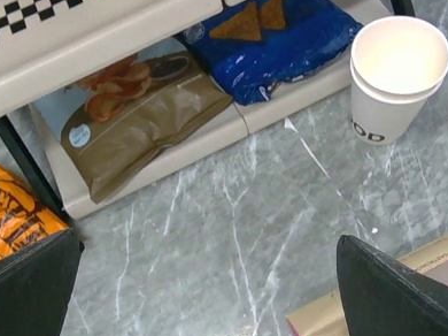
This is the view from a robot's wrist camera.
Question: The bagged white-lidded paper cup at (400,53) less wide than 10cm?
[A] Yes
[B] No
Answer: [A]

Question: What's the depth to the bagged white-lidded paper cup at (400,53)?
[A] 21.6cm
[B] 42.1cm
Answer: [B]

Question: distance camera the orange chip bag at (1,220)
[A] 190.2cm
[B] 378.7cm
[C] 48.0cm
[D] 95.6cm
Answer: [C]

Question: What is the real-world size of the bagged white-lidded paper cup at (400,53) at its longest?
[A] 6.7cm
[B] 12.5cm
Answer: [B]

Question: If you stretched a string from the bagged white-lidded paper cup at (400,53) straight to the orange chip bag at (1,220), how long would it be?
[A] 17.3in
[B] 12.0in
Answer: [A]

